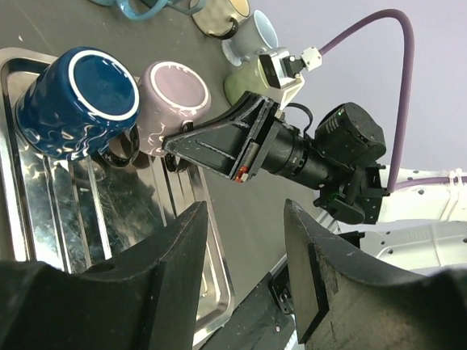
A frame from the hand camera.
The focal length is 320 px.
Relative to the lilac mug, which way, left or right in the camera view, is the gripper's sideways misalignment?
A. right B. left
A
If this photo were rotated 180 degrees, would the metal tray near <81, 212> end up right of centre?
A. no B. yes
B
